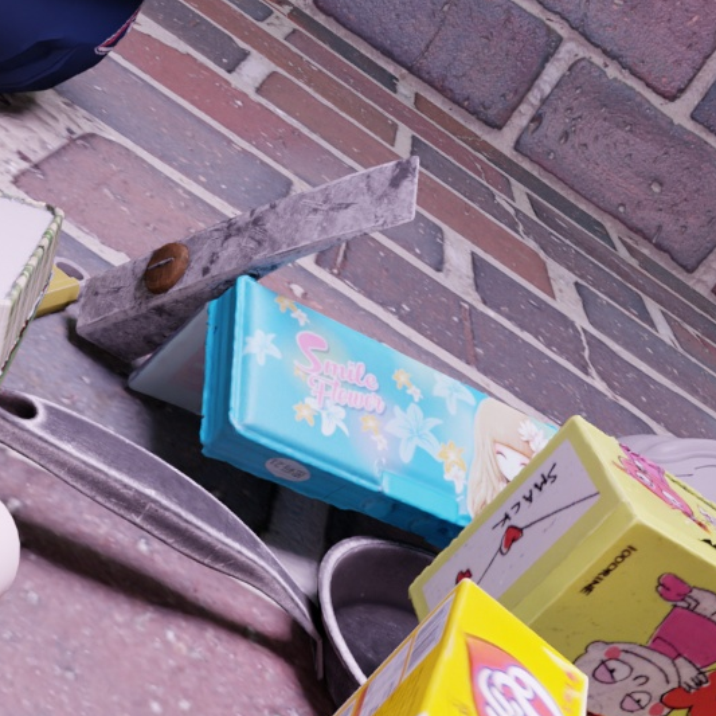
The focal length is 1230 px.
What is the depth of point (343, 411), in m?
0.617
